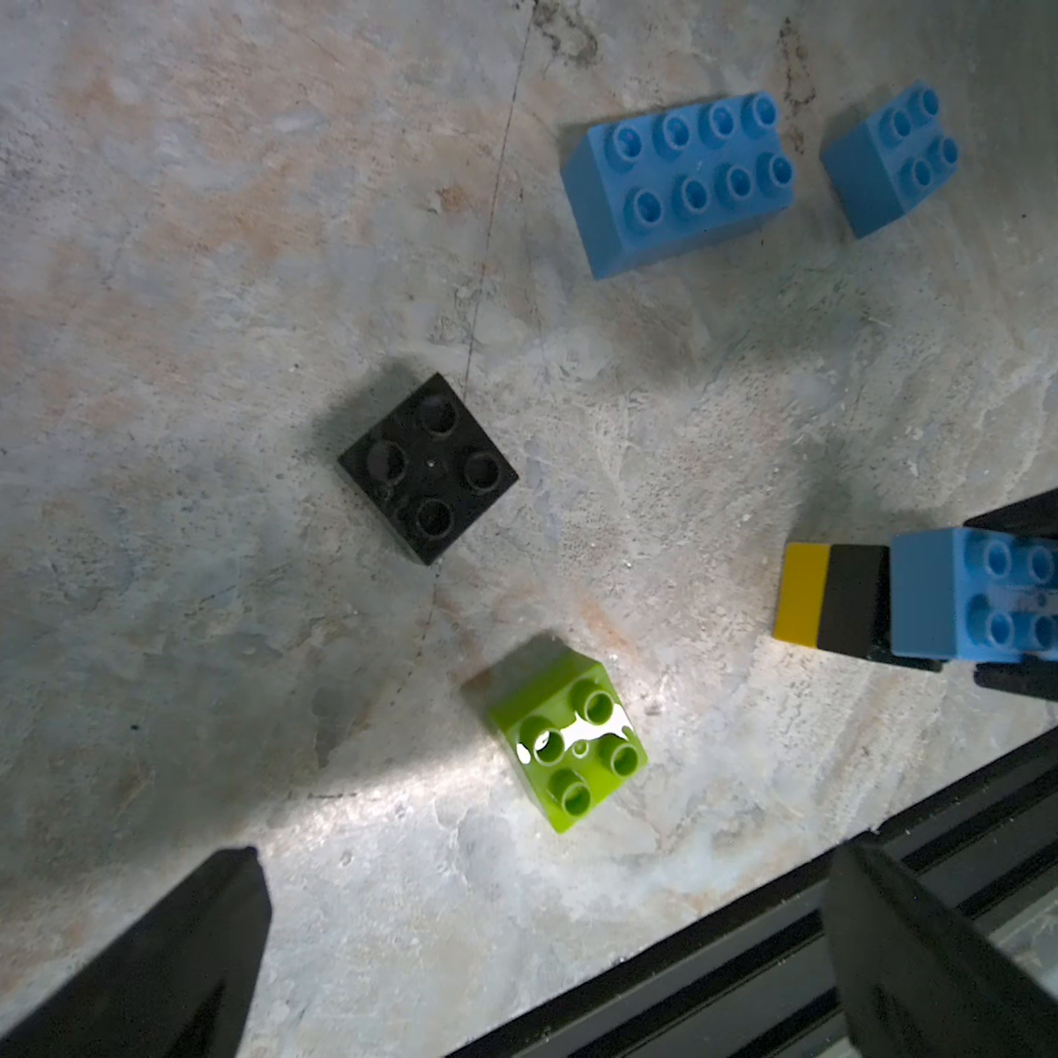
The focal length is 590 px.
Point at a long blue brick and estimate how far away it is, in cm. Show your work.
Pixel: (680, 178)
Endpoints: (572, 210), (780, 144)
Apparent span = √((780 − 572)² + (210 − 144)²) = 218 px
Real span ≈ 6.6 cm
Depth = focal length × real span / apparent span = 590 × 6.6 / 218 = 17.9 cm
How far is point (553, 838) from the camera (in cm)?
17.6
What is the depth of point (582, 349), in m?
0.18
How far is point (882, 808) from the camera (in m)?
0.22
